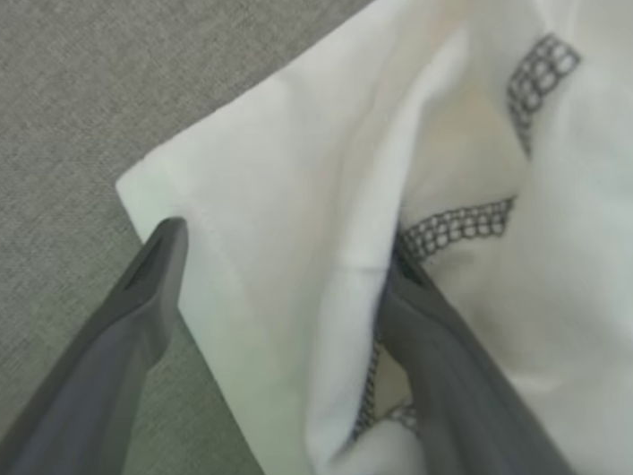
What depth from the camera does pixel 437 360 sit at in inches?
3.08

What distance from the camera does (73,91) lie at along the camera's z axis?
0.339 feet

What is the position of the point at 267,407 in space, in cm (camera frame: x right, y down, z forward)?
(-1.3, 4.2, 11.3)

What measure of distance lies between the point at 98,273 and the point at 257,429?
56 millimetres

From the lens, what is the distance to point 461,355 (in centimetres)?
7.8

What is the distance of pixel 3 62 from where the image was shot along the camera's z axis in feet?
0.333

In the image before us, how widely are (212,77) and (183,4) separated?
0.83 inches

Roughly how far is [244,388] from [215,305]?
0.022 meters

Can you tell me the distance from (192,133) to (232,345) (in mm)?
54

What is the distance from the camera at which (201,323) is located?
10.9 centimetres

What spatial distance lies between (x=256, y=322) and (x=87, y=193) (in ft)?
0.178

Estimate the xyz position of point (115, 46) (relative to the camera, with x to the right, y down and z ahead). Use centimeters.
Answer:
(-5.2, -5.0, 10.4)

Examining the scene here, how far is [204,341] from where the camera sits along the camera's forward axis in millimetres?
110

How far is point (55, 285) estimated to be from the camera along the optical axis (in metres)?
0.105

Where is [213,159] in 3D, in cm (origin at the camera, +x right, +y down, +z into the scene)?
(-2.6, -2.0, 10.6)

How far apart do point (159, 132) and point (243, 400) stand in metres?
0.071

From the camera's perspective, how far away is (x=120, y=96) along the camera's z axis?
0.105 meters

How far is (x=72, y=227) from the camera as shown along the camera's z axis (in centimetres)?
10.5
